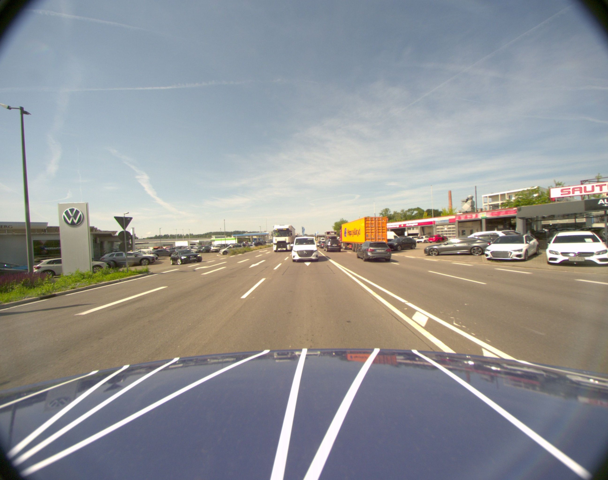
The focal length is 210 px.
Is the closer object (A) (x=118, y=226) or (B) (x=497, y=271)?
(B) (x=497, y=271)

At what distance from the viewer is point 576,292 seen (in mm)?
6543

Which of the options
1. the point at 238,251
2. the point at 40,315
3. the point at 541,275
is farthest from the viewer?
the point at 238,251

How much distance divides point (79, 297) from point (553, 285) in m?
17.0

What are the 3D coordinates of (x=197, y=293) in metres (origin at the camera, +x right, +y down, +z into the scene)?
(-3.74, 1.76, 7.39)

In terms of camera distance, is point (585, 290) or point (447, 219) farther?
point (447, 219)

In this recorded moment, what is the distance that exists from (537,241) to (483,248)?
4.63m

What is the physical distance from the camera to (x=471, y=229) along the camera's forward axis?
44.4 meters

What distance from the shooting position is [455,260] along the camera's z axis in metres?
15.5

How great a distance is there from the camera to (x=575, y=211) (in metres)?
13.5

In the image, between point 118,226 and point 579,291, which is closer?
point 579,291

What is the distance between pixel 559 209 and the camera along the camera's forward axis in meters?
14.0

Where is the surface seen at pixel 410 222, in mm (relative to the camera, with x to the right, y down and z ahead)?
(29053, -5560, 58928)

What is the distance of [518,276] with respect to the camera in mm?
9228

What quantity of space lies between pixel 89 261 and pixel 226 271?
6602 mm

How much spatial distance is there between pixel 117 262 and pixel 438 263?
28964 mm

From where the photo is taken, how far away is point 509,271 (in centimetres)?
1054

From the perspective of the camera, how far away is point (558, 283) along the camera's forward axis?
764 cm

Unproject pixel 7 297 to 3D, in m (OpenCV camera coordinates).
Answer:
(-10.33, 1.90, 7.41)

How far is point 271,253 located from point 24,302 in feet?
76.5

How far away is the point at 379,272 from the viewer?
35.0ft

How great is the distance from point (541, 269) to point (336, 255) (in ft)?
48.8

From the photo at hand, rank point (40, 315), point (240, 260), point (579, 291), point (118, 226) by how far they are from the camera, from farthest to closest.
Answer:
point (240, 260) > point (118, 226) > point (579, 291) > point (40, 315)
